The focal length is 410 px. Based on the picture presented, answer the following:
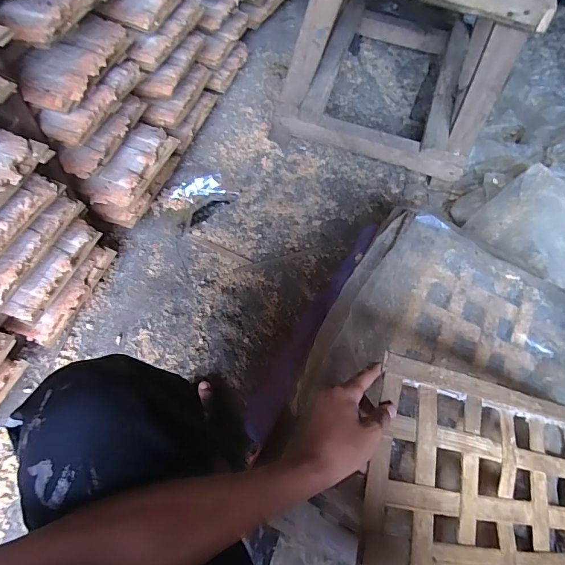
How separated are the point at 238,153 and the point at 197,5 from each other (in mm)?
363

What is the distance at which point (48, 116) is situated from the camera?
68.5 cm

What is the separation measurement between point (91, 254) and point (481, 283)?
752 mm

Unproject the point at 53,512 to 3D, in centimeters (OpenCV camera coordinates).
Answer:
(-16.5, 16.6, 29.7)

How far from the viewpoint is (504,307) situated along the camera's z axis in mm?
712

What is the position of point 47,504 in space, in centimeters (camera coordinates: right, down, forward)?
(-17.0, 16.0, 29.5)

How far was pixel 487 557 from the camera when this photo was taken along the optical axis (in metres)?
0.47

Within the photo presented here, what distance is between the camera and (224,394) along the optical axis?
31.74 inches

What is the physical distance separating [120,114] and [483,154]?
92.0 cm

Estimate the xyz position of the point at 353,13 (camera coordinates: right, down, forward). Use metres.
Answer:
(0.193, -0.735, 1.128)

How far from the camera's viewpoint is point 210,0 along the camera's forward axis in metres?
0.94

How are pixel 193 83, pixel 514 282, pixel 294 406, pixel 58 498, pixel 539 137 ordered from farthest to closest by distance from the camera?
1. pixel 539 137
2. pixel 193 83
3. pixel 514 282
4. pixel 294 406
5. pixel 58 498

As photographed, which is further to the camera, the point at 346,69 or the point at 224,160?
the point at 346,69

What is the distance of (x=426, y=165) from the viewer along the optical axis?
3.324 ft

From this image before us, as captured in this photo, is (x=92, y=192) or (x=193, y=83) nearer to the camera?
(x=92, y=192)

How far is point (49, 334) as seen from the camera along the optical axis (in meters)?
0.79

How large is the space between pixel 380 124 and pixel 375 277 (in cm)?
70.7

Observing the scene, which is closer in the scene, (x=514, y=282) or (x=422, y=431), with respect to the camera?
(x=422, y=431)

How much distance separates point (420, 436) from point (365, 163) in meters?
0.85

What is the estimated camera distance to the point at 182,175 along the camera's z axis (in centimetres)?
109.9

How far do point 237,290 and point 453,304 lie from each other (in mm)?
466

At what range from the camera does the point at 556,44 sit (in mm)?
1424

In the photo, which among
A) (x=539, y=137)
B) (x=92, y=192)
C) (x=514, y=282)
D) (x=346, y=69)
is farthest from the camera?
(x=346, y=69)
